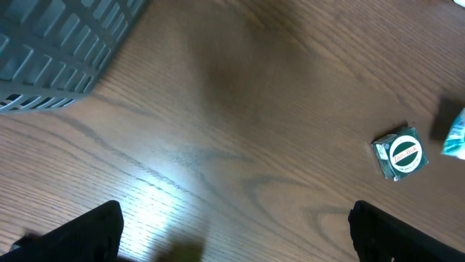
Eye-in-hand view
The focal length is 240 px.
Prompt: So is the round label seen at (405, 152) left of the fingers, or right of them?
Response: right

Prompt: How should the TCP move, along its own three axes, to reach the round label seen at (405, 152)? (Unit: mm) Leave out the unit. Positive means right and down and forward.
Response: 259, 111, 233

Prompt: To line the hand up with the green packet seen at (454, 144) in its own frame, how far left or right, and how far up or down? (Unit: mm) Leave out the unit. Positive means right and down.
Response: 327, 97

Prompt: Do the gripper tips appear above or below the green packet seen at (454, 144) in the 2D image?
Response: Below.

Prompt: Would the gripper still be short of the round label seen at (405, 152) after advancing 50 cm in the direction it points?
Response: No.

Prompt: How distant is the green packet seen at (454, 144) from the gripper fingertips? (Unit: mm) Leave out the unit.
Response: 413

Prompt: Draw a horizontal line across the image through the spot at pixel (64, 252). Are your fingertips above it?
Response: Yes.

